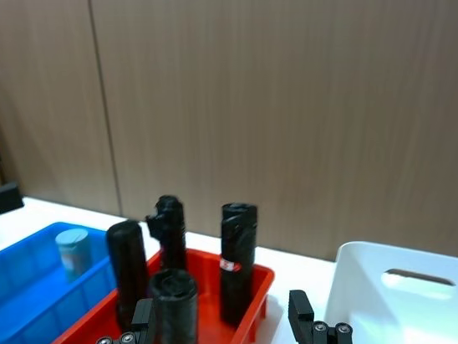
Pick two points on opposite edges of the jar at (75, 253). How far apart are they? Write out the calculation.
Physical size ~ 4.5 cm
Edge pixels: (61, 258), (90, 250)
Size in the image = sqrt((90 - 61)**2 + (258 - 250)**2) = 30 px
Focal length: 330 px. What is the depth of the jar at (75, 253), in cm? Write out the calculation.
Depth = focal length * physical size / size in the image = 330 * 4.5 / 30 = 49.5 cm
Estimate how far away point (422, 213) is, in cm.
49.6
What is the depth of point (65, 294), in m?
0.410
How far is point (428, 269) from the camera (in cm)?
39.6
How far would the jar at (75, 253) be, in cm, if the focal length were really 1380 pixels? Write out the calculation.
Depth = focal length * physical size / size in the image = 1380 * 4.5 / 30 = 207.0 cm
